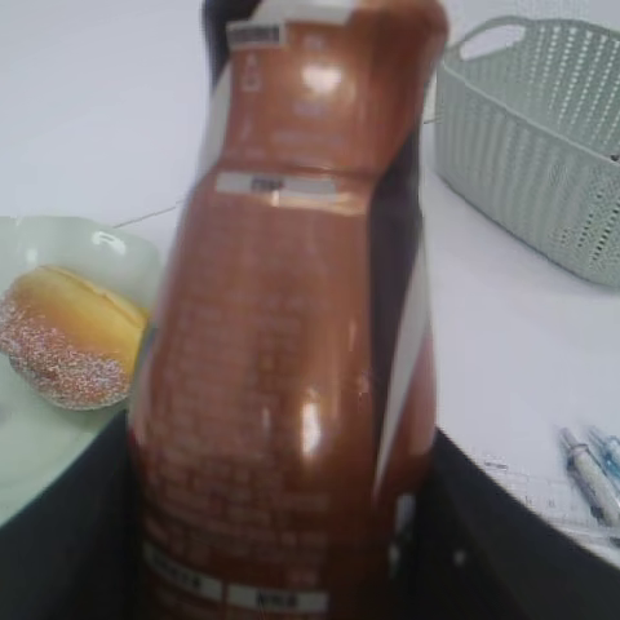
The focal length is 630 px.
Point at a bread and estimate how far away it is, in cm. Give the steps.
Pixel: (70, 335)
Endpoints: (40, 392), (93, 284)
Apparent span = √((93 - 40)² + (392 - 284)²) = 120 px
Physical span ≈ 6.0 cm
Distance from the camera = focal length · physical span / apparent span = 630 · 6.0 / 120 = 31.5 cm
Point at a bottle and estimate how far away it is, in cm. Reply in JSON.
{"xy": [282, 423], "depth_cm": 8.6}
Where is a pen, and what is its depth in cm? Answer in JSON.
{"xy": [610, 506], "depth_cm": 29.6}
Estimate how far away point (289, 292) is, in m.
0.087
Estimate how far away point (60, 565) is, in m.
0.071
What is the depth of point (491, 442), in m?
0.331
